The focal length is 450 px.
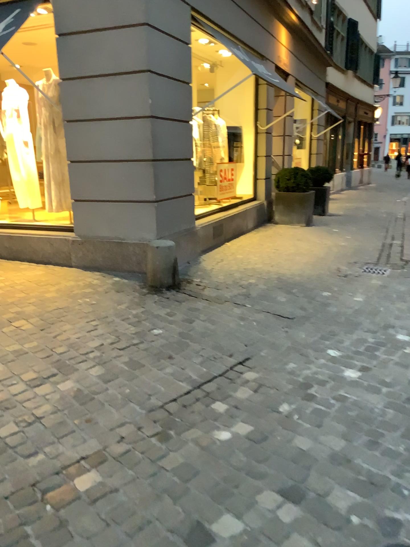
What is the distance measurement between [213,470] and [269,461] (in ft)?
0.79

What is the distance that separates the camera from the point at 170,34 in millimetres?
4512

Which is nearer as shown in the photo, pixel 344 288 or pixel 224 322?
pixel 224 322

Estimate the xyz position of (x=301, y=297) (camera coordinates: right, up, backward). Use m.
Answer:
(0.89, -0.27, -4.13)

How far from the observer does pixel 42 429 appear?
7.23 ft

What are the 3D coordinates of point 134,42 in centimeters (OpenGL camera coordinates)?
(-66, 214, -430)

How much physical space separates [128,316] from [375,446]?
2192mm

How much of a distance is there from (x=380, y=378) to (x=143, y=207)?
2.92m

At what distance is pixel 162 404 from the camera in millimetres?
2428

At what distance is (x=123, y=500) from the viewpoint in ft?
5.65

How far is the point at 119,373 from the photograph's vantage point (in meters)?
2.74

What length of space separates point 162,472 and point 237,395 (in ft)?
2.40

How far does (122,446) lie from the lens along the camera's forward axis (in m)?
2.06

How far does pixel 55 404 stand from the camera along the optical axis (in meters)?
2.42

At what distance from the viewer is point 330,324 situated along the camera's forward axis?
11.4 feet

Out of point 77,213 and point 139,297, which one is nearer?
point 139,297

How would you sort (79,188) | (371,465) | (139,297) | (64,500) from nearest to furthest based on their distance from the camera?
(64,500) < (371,465) < (139,297) < (79,188)

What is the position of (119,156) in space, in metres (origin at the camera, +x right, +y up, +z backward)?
(-0.86, 1.13, -4.58)

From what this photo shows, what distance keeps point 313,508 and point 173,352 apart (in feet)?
5.09

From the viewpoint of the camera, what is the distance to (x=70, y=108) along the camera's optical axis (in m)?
4.64

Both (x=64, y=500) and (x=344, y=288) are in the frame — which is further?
(x=344, y=288)

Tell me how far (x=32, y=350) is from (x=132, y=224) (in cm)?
203

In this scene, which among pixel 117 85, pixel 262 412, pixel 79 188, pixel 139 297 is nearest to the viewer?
pixel 262 412
